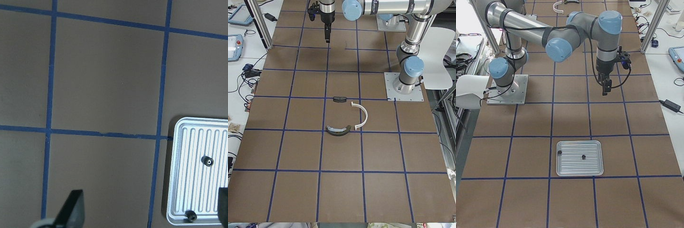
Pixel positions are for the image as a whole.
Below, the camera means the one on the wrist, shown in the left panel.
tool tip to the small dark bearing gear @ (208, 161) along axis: 35.3 cm
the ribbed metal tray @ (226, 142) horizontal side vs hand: right
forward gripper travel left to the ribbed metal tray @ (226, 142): 36.5 cm
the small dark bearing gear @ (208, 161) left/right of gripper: right
